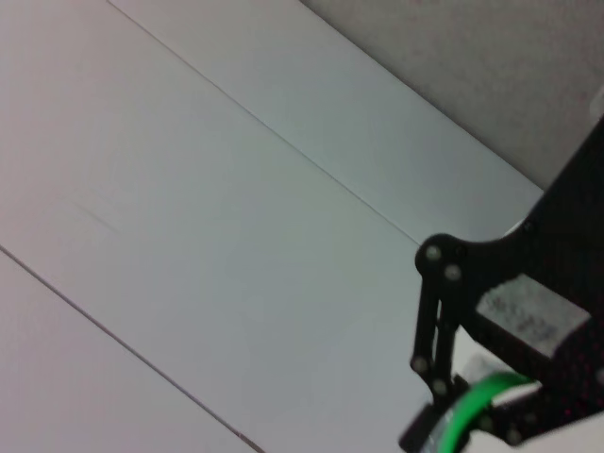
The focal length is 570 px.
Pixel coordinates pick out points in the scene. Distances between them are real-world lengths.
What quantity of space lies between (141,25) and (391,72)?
357mm

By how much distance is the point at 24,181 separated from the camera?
50.2 centimetres

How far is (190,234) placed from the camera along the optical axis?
0.552 m

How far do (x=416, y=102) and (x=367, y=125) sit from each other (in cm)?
11.7

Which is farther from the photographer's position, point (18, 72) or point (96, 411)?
point (18, 72)

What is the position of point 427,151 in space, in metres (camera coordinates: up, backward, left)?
(0.105, -0.782, -0.179)

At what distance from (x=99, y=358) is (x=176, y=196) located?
179mm

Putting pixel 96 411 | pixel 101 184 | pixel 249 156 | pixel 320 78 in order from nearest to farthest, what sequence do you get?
pixel 96 411 < pixel 101 184 < pixel 249 156 < pixel 320 78

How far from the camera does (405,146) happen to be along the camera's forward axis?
76.5cm

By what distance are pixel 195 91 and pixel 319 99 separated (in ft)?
0.549

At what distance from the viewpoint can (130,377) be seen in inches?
18.04

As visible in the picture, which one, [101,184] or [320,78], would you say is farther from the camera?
[320,78]

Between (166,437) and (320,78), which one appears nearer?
(166,437)

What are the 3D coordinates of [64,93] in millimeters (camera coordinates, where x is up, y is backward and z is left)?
(133, -572, 228)

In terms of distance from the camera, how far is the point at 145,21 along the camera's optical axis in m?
0.679

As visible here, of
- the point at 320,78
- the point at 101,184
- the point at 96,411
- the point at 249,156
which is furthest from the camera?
the point at 320,78

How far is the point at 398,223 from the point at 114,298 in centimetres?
35.0

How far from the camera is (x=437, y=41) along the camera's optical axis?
77.1 cm

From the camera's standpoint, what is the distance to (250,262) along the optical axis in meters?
0.568

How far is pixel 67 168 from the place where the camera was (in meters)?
0.529

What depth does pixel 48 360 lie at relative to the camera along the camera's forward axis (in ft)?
1.424

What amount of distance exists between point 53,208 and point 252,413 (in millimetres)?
247

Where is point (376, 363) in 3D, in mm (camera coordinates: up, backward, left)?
(-135, -578, -80)
